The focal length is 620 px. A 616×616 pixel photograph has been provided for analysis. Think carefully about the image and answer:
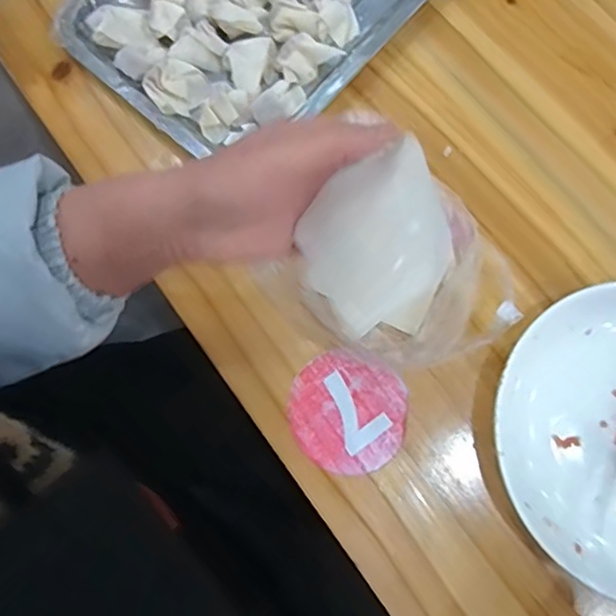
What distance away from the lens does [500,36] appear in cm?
43.7

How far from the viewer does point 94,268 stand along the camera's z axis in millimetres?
313

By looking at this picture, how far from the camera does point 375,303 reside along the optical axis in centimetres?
28.8

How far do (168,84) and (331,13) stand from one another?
12.5 centimetres

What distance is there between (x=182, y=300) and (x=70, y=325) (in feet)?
0.298

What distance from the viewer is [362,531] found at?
394mm

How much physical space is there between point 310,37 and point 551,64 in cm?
17.7

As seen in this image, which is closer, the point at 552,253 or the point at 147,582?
the point at 147,582

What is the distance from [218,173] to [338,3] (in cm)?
21.9

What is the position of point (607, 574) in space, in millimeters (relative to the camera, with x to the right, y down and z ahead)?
(163, 143, 356)

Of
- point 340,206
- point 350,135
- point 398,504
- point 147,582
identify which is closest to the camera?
point 350,135

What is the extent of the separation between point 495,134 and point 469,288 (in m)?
0.128

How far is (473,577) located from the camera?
38.3cm

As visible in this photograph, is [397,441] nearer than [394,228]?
No

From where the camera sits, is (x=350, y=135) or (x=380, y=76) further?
(x=380, y=76)

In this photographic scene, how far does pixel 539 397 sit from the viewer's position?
14.85 inches

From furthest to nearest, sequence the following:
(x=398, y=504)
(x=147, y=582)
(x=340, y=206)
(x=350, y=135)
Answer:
(x=398, y=504)
(x=147, y=582)
(x=340, y=206)
(x=350, y=135)

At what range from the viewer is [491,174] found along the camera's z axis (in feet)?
1.382

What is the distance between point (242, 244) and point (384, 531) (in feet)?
0.661

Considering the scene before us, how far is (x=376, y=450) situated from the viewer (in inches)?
15.38

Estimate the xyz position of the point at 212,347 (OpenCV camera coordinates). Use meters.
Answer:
(-0.062, 0.024, 0.406)

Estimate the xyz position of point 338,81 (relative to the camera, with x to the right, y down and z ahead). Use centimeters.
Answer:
(2.1, -15.9, 42.0)

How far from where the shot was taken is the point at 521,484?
36.3 centimetres
